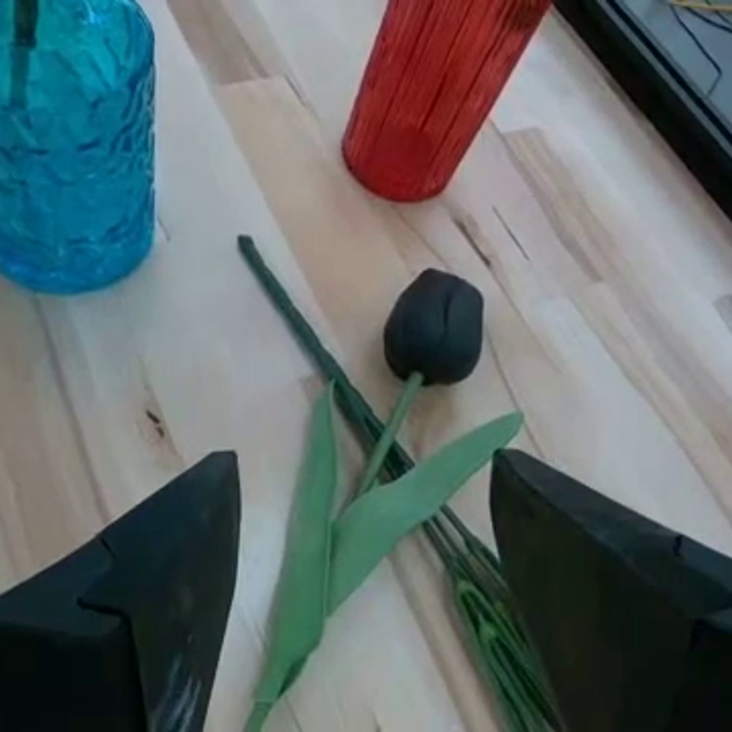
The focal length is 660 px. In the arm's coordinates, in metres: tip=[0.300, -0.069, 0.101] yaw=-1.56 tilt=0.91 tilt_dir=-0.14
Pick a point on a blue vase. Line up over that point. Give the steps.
Blue vase: at (33, 133)
Where the gripper would land: (278, 607)
Gap right in the picture ≈ -0.078 m
Gap up in the picture ≈ 0.099 m
Picture right, in the arm's axes = (cos(yaw), sin(yaw)) = (cos(-1.56), sin(-1.56)) = (0.011, -1.000)
Picture up, in the arm's axes = (-sin(yaw), cos(yaw)) = (1.000, 0.011)
Move = gap right × picture right + gap up × picture up = -0.078 × (0.011, -1.000) + 0.099 × (1.000, 0.011) = (0.098, 0.079) m
Target = tip + move = (0.300, -0.069) + (0.098, 0.079) = (0.398, 0.010) m
Length of the move = √(0.098² + 0.079²) = 0.126 m
Lined up to begin with (within 0.02 m)? 0.126 ≥ 0.02, so no
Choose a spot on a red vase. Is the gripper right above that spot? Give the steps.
Red vase: at (430, 82)
Where the gripper would land: (278, 607)
Gap right in the picture ≈ 0.044 m
Gap up in the picture ≈ 0.174 m
Picture right, in the arm's axes = (cos(yaw), sin(yaw)) = (cos(-1.56), sin(-1.56)) = (0.011, -1.000)
Picture up, in the arm's axes = (-sin(yaw), cos(yaw)) = (1.000, 0.011)
Move = gap right × picture right + gap up × picture up = 0.044 × (0.011, -1.000) + 0.174 × (1.000, 0.011) = (0.174, -0.042) m
Target = tip + move = (0.300, -0.069) + (0.174, -0.042) = (0.474, -0.111) m
Length of the move = √(0.174² + (-0.042)²) = 0.179 m
Lined up (within 0.02 m)? 0.179 ≥ 0.02, so no
